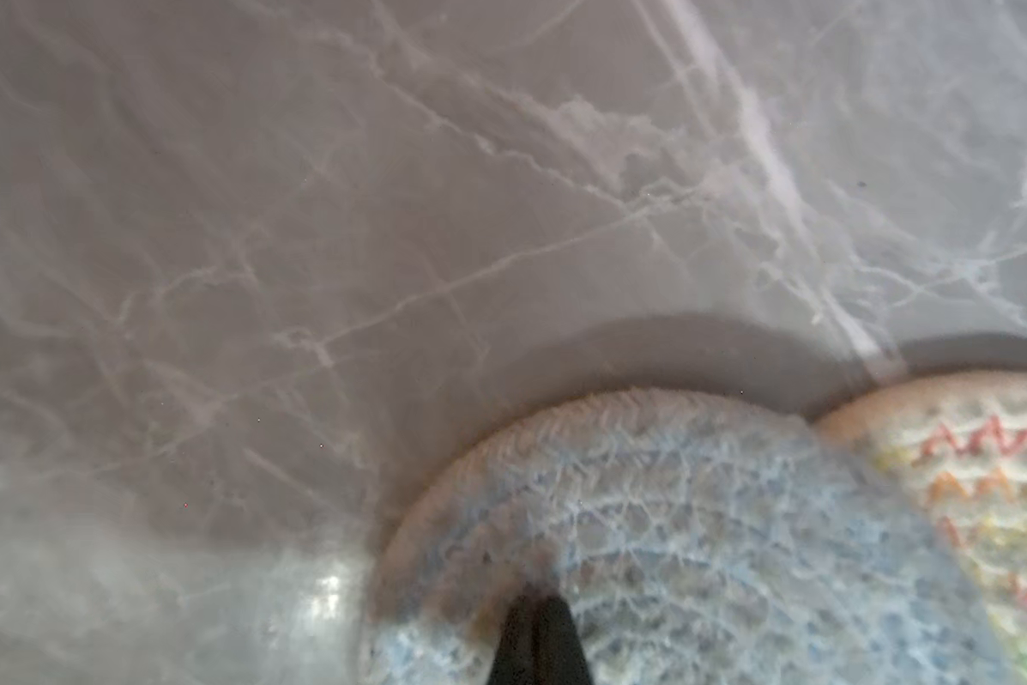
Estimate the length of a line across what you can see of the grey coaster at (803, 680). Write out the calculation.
Real size: about 9.6 cm
Edges: (369, 606), (984, 612)
Size in the image = sqrt((984 - 369)^2 + (612 - 606)^2) = 615 px
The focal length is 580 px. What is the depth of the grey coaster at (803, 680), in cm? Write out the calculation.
Distance = focal length * real size / size in the image = 580 * 9.6 / 615 = 9.1 cm
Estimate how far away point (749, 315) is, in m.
0.09
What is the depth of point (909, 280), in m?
0.09
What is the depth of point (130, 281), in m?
0.09
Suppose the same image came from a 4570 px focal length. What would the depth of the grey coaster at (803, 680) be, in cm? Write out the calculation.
Distance = focal length * real size / size in the image = 4570 * 9.6 / 615 = 71.3 cm
